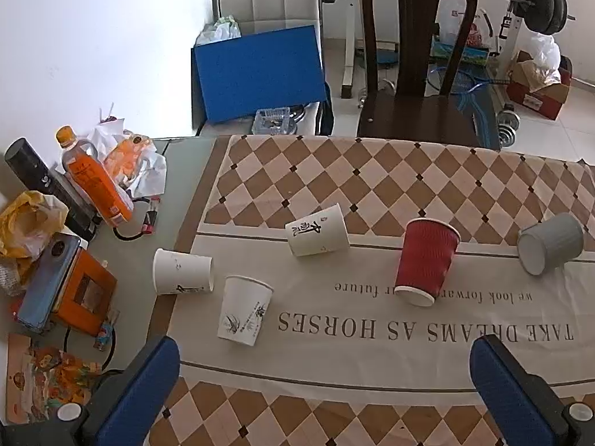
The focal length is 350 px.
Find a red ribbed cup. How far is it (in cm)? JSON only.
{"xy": [424, 260], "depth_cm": 48.4}
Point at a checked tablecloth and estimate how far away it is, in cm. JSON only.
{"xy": [377, 425], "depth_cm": 42.7}
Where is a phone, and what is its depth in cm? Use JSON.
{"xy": [49, 281], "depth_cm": 41.5}
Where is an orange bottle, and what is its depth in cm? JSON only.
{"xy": [92, 177], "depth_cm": 50.3}
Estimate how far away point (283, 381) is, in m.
0.47
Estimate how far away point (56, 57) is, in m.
0.48
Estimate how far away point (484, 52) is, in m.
1.72
